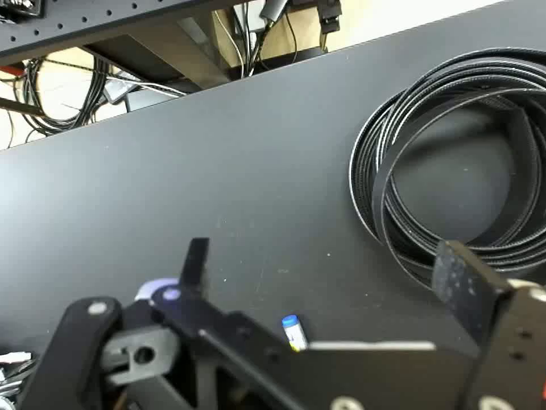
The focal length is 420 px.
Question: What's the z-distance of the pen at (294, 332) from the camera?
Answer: 0.458 m

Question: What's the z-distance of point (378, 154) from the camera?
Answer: 0.407 m

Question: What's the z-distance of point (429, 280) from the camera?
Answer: 0.423 m

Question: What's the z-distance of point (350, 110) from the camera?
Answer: 0.452 m

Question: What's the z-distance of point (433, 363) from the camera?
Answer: 0.094 m

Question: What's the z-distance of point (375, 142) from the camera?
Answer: 0.425 m

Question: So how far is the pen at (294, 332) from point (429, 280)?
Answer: 0.150 m

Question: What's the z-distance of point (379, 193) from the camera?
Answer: 0.375 m

